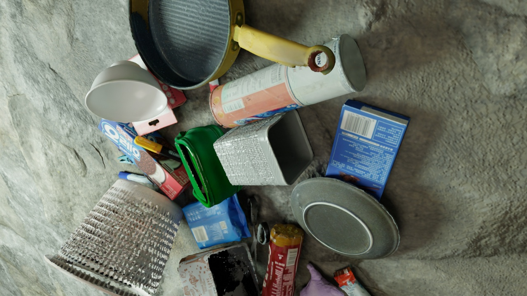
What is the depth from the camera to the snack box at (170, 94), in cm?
66.3
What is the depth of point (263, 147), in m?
0.527
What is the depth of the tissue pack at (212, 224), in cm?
71.9
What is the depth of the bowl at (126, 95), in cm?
58.9
